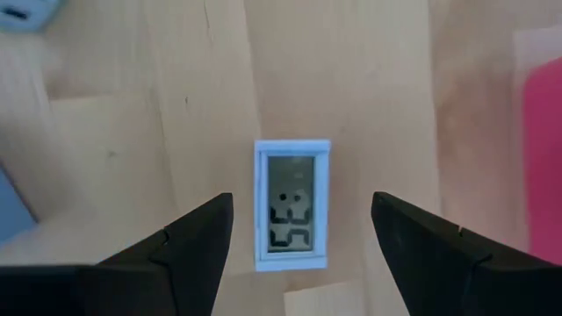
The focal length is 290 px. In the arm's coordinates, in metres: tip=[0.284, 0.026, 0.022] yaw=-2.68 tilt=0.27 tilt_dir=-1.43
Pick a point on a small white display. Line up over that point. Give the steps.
Small white display: at (292, 204)
Where the gripper would land: (297, 191)
Gap right in the image: about -0.002 m
Gap up in the image: about -0.006 m
Image right, in the arm's axes = (cos(yaw), sin(yaw)) = (cos(-2.68), sin(-2.68)) = (-0.895, -0.445)
Image up, in the arm's axes = (-sin(yaw), cos(yaw)) = (0.445, -0.895)
Move = gap right * image right + gap up * image up = -0.002 * (-0.895, -0.445) + (-0.006) * (0.445, -0.895) = (-0.001, 0.006) m
Target = tip + move = (0.284, 0.026) + (-0.001, 0.006) = (0.283, 0.032) m
Distance to move = sqrt((-0.001)^2 + 0.006^2) = 0.006 m
Lined up before moving (within 0.02 m)? 0.006 < 0.02, so yes
